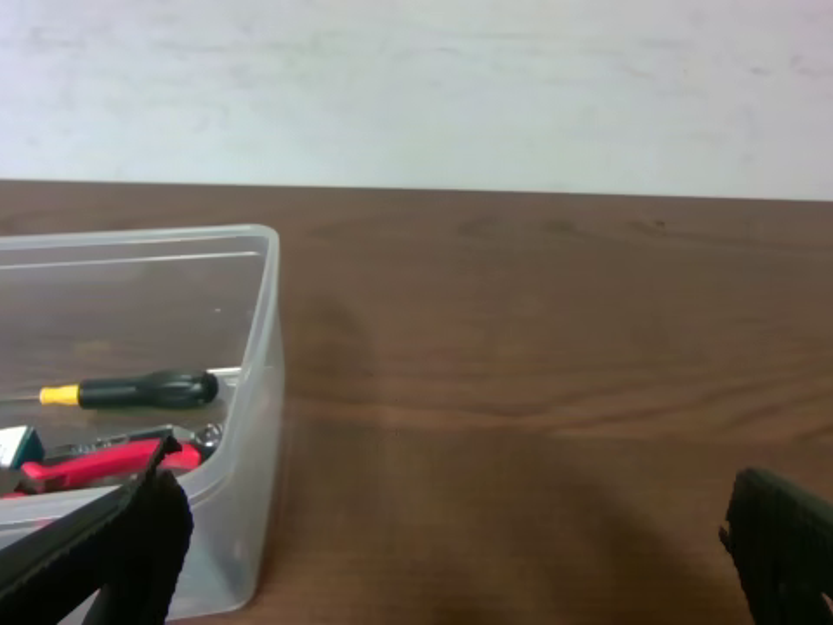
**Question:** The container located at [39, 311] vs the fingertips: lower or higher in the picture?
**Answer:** higher

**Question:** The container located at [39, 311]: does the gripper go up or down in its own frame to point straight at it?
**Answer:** down

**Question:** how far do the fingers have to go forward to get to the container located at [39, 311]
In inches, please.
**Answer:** approx. 8.6 in

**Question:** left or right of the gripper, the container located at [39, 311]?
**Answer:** left

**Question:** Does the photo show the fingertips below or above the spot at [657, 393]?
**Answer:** below

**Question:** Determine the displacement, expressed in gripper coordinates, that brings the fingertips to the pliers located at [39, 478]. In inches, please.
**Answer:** left: 7.3 in, down: 3.9 in, forward: 4.8 in

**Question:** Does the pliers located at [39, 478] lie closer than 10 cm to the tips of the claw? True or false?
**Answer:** false

